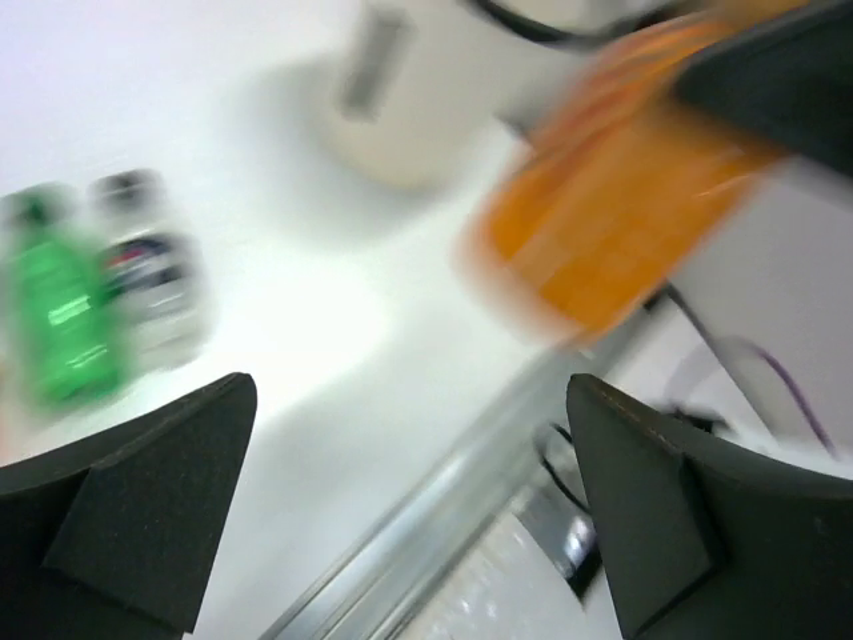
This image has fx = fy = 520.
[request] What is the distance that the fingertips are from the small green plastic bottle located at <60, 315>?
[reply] The small green plastic bottle located at <60, 315> is 32.2 centimeters away.
